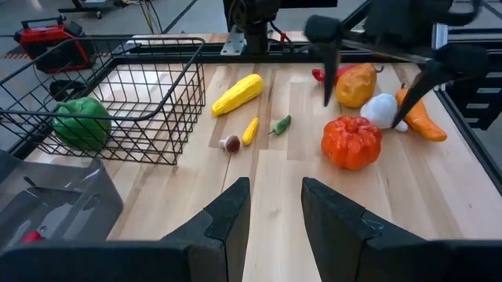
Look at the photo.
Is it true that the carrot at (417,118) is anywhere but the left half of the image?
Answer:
yes
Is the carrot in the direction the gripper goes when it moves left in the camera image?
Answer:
no
